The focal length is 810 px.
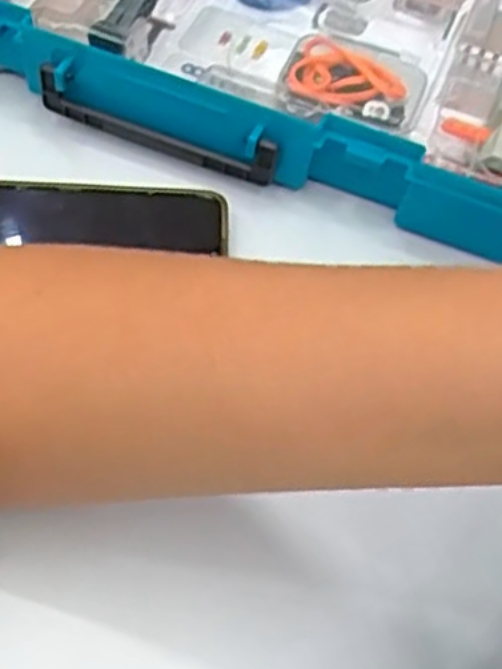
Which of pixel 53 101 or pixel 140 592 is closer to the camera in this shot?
pixel 140 592

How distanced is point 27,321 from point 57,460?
44mm

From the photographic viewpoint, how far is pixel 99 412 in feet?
0.720

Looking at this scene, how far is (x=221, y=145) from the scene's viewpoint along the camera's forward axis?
37.9cm

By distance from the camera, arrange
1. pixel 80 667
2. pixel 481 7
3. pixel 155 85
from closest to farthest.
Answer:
1. pixel 80 667
2. pixel 155 85
3. pixel 481 7

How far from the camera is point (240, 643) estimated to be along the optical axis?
0.282 m

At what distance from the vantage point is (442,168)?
36.1 centimetres

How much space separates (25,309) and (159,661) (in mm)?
135

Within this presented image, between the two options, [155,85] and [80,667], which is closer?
[80,667]

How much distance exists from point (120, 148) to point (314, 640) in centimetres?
24.7

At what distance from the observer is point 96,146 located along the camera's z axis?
40.0cm

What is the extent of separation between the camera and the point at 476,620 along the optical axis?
11.58 inches

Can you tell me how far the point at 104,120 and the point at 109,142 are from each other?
0.041ft

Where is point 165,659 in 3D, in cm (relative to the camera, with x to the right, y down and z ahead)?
(-3.0, 11.4, 27.6)

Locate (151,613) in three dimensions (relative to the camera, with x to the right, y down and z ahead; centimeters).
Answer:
(-3.6, 10.1, 28.4)

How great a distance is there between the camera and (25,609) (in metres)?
0.279

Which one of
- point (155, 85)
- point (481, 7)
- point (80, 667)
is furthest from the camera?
point (481, 7)

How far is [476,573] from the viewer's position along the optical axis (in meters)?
0.303

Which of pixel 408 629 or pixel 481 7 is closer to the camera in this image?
pixel 408 629

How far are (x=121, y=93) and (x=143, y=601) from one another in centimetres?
23.1

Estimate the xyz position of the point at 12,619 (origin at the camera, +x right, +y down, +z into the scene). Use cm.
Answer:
(-8.5, 10.2, 27.7)

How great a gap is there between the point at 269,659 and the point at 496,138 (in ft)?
0.781

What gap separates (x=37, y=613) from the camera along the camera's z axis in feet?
0.915
